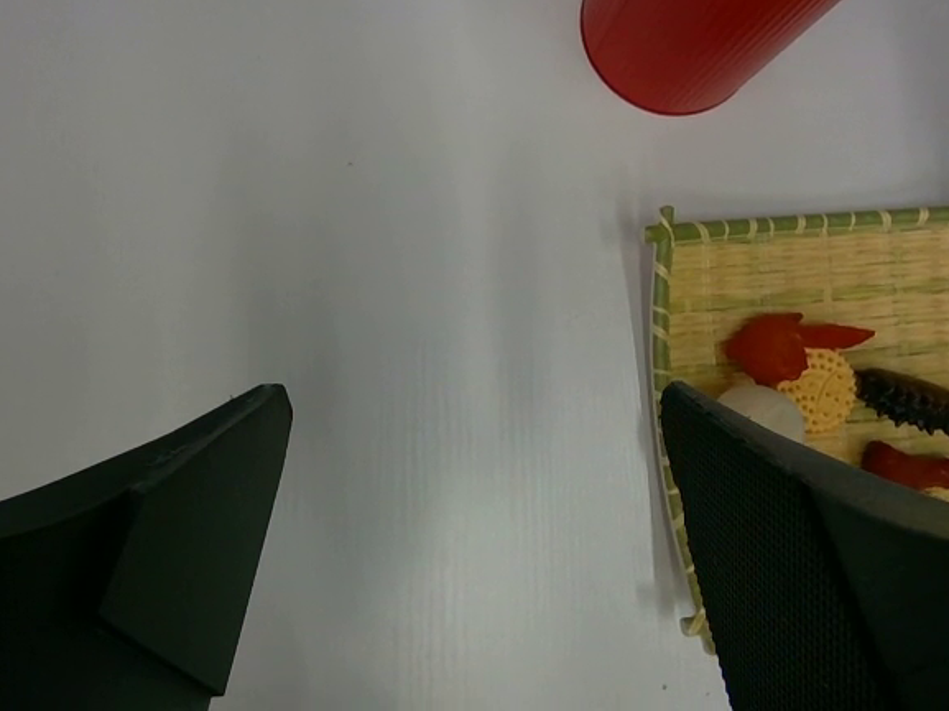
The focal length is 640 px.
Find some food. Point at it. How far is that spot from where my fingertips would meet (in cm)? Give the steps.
Where the fingertips would meet: pixel (469, 400), depth ≈ 14.9 cm
Food: pixel (905, 399), depth ≈ 32.8 cm
Forward = object depth − fingertip depth = 32.8 − 14.9 = 17.9 cm
Right of the fingertips ≈ 22.6 cm
Down from the fingertips ≈ 2.3 cm
Straight-line distance = √(forward² + right² + down²) = √(17.9² + 22.6² + 2.3²) = 28.9 cm
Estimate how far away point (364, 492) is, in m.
0.33
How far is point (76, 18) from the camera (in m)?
0.34
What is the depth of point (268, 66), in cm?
34.5
